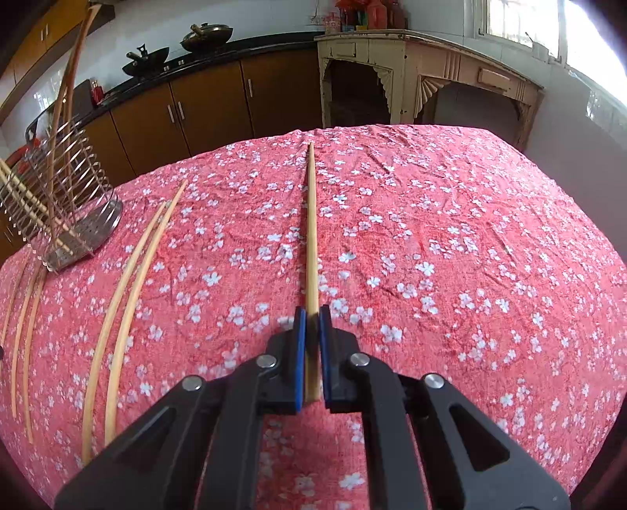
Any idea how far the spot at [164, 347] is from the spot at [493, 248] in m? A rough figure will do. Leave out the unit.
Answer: 0.24
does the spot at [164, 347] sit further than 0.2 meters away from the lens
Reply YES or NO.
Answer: NO
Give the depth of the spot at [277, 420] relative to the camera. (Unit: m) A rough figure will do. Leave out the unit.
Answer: 0.09
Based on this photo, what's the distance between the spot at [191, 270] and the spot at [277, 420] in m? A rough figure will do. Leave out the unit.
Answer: 0.11
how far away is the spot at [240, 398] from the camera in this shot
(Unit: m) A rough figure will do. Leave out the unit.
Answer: 0.06
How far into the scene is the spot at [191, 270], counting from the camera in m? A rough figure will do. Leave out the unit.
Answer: 0.15
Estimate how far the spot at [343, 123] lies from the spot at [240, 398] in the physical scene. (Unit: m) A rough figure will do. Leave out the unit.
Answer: 1.08
